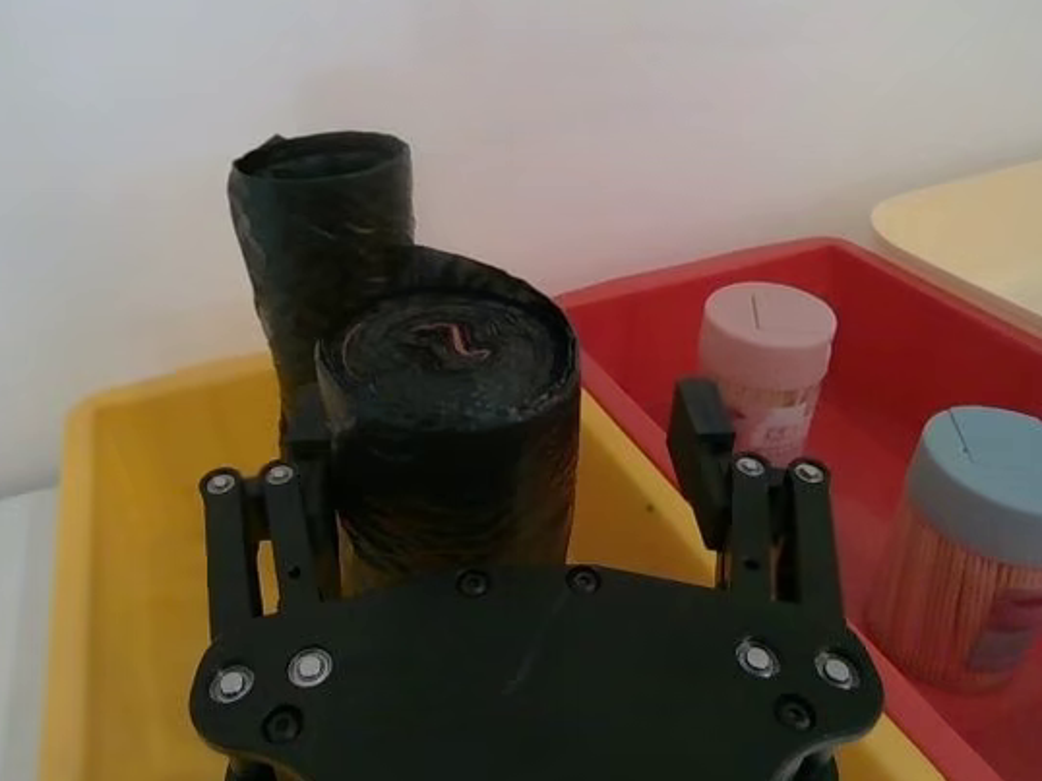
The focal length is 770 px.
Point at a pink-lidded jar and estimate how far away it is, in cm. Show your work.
Pixel: (767, 334)
Endpoints: (700, 359), (820, 383)
Apparent size = √((820 - 700)² + (383 - 359)²) = 122 px
Actual size ≈ 4.9 cm
Depth = focal length · actual size / apparent size = 770 · 4.9 / 122 = 30.9 cm
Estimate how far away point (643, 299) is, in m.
0.377
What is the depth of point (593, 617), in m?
0.111
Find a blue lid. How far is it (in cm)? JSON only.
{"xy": [1010, 485], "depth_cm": 22.7}
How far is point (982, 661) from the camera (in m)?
0.253
